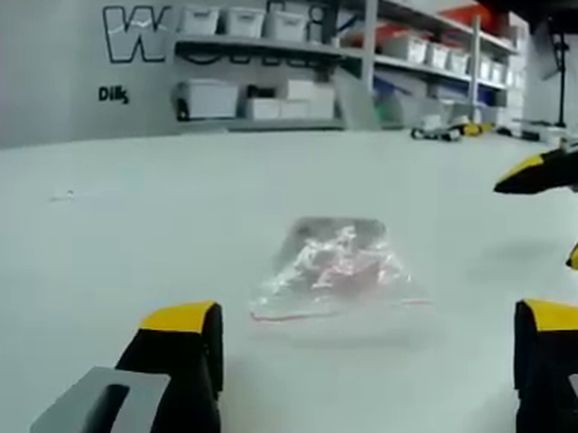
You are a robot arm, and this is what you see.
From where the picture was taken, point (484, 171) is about 51.8 cm away.
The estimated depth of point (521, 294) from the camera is 16.6 cm.
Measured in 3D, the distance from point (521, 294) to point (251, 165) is 46.5 cm.
